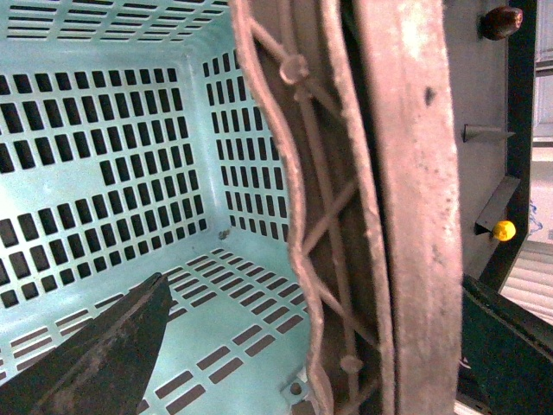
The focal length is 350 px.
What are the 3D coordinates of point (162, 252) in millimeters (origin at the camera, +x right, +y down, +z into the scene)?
(-116, 43, 349)

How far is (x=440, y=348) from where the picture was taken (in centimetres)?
7.0

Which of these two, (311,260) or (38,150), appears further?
(38,150)

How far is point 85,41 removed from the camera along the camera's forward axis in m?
0.264

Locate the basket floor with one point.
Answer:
(173, 338)

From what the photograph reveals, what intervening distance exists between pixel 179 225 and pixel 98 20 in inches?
7.58

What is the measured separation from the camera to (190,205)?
36.5cm

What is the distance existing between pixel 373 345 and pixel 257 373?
6.70 inches

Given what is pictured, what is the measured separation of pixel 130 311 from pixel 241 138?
0.886ft

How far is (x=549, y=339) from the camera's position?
0.233 feet

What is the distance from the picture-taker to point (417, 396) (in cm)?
7.3

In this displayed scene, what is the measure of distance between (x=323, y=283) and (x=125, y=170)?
0.934 feet

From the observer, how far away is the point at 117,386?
7.4 centimetres

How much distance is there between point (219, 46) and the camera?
312 millimetres

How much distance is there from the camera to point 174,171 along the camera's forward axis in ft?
1.137

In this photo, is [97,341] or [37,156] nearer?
[97,341]

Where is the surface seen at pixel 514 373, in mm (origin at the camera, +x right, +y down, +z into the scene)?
(54, 36, 77)

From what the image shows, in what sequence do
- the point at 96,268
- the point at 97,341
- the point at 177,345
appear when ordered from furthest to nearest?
the point at 96,268 > the point at 177,345 > the point at 97,341
